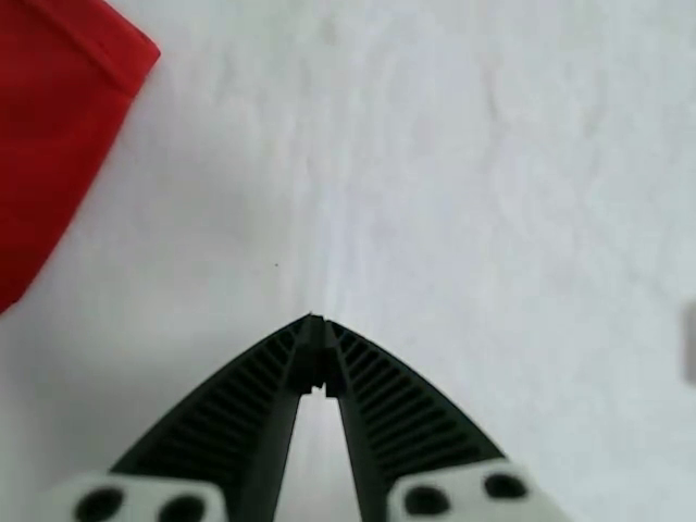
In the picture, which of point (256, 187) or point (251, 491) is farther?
point (256, 187)

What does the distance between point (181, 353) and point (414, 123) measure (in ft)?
0.353

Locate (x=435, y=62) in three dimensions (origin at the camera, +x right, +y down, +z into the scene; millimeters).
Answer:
(28, -54, 141)

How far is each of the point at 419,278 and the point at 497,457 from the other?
77 mm

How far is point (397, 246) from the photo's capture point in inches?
6.07

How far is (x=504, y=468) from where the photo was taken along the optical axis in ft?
0.257

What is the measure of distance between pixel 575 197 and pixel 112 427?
0.173 meters

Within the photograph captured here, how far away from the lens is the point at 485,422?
0.545 feet

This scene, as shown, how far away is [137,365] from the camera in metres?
0.171

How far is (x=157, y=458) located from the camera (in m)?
0.082

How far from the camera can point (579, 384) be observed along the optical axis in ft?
0.527

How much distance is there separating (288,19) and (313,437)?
0.134 meters

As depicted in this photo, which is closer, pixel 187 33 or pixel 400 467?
pixel 400 467

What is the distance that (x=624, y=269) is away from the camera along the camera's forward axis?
151 mm

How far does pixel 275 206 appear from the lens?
15.4 cm

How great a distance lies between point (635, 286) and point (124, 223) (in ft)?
0.527

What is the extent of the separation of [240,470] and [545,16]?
136 mm

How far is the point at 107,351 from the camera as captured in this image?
17.1cm

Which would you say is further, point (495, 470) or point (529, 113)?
point (529, 113)

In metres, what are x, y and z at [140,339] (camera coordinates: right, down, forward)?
(-0.067, 0.029, 0.169)

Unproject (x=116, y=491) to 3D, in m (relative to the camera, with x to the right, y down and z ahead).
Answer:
(-0.032, 0.035, 0.073)
